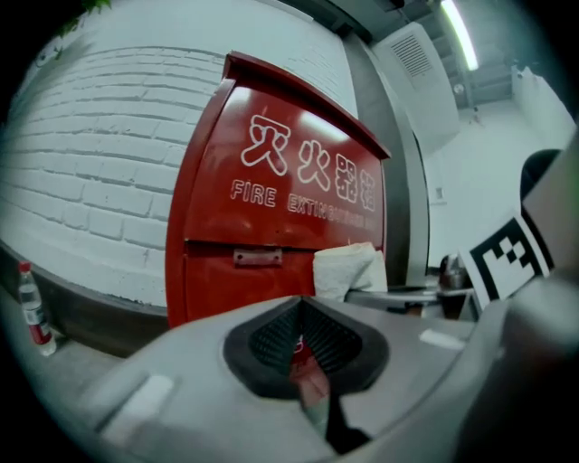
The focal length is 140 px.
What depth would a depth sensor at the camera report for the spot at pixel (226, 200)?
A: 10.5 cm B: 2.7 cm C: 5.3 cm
A
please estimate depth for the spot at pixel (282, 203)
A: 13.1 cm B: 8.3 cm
A
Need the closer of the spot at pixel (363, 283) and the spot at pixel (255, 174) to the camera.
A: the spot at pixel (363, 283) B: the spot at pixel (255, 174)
B
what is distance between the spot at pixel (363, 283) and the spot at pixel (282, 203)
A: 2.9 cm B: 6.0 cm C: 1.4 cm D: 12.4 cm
D
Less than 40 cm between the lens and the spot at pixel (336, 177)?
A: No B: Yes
B
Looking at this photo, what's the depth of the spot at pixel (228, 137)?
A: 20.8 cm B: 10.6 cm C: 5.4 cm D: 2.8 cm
B
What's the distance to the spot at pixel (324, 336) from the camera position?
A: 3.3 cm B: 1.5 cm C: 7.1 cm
C
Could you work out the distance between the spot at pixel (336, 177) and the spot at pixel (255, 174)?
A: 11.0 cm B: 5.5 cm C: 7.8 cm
A
